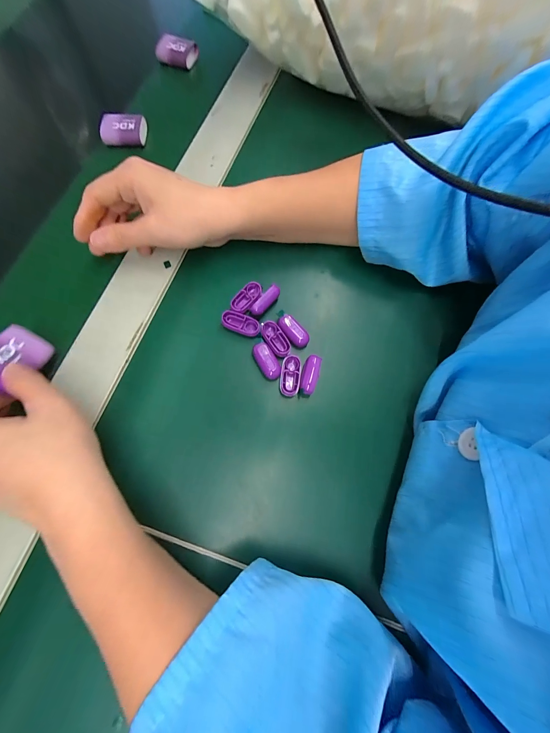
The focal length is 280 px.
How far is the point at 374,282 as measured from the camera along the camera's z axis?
0.902 feet

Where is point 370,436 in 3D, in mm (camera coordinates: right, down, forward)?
(95, 70, 282)

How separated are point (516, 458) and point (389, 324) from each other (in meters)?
0.16

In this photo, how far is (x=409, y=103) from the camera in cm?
29.5

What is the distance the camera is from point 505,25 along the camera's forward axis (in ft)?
0.69

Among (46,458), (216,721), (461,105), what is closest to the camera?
(216,721)

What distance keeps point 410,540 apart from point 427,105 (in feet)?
1.30

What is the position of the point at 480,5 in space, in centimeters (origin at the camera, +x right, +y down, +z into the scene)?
(14.9, -26.3, 20.6)

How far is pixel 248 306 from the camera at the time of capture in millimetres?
253

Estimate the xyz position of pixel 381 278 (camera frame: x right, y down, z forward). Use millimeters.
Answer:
(103, -84, 273)

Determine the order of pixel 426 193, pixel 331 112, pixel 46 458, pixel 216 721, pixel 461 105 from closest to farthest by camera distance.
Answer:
pixel 216 721 → pixel 46 458 → pixel 426 193 → pixel 461 105 → pixel 331 112

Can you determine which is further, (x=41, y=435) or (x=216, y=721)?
(x=41, y=435)

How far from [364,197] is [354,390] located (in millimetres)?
175

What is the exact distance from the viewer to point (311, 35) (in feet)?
0.87

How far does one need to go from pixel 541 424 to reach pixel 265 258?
238 mm

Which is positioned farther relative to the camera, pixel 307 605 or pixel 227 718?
pixel 307 605

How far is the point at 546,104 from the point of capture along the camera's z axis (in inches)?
6.64

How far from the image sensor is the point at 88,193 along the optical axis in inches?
8.66

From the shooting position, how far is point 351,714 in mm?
136

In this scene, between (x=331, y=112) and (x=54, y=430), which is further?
(x=331, y=112)

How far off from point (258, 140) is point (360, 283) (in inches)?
8.52

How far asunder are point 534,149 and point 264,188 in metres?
0.18

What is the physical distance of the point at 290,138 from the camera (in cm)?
32.9
